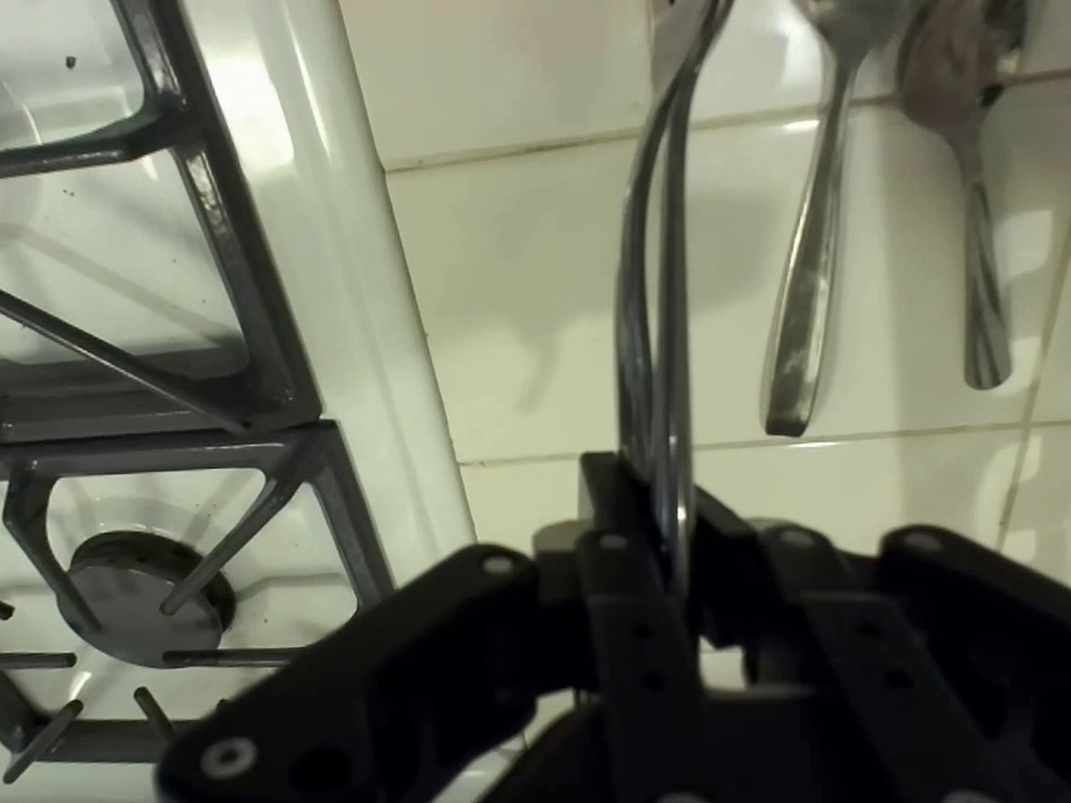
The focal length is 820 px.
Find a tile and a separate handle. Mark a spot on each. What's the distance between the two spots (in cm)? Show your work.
Tile: at (502, 74), depth ≈ 22.5 cm
Separate handle: at (800, 330), depth ≈ 25.8 cm
Gap across the image ≈ 11.6 cm
Depth gap = 25.8 − 22.5 = 3.3 cm
Total distance = √(gap across the image² + depth gap²) = √(11.6² + 3.3²) = 12.1 cm
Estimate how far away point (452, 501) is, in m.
0.328
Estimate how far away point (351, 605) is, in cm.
39.4
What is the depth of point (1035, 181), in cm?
22.6
